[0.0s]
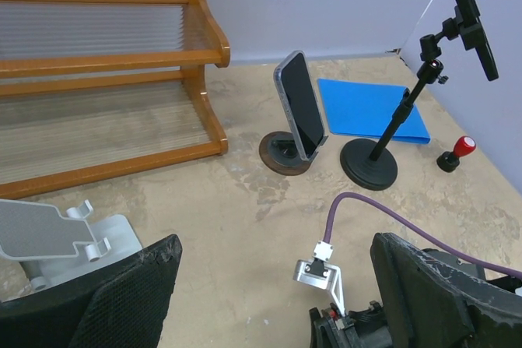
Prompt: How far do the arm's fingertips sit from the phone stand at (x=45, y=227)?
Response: 0.282 m

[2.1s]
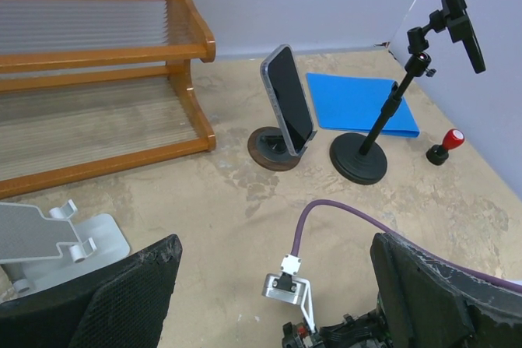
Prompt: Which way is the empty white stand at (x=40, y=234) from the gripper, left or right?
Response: left

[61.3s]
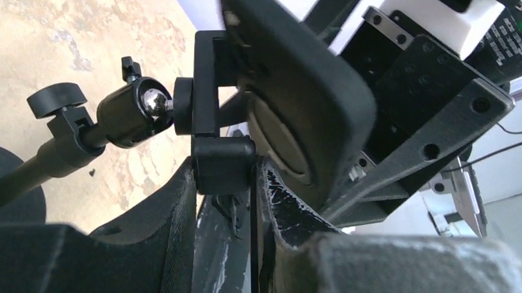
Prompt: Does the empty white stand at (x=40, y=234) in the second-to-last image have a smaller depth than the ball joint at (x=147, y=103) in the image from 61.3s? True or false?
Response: false

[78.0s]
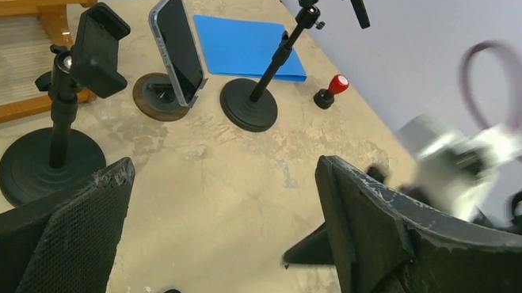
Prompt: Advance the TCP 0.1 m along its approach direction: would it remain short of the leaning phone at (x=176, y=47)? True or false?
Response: true

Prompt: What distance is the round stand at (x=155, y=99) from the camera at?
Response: 0.524 m

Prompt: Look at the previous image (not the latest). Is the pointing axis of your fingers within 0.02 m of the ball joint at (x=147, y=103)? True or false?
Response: false

